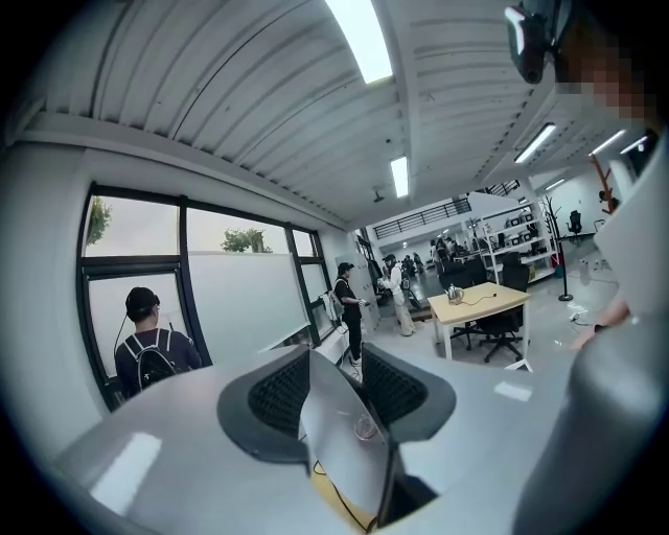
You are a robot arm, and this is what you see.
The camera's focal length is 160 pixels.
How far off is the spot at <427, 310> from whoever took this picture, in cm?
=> About 326.2 cm.
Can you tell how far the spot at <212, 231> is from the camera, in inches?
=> Roughly 59.3 in.
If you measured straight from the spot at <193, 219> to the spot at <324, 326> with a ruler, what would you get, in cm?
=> 269.5 cm or so.
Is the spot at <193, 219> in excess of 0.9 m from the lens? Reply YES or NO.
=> YES.
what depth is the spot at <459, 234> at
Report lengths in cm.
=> It's roughly 473.9 cm from the lens.
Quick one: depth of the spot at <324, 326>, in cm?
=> About 298.9 cm from the camera.
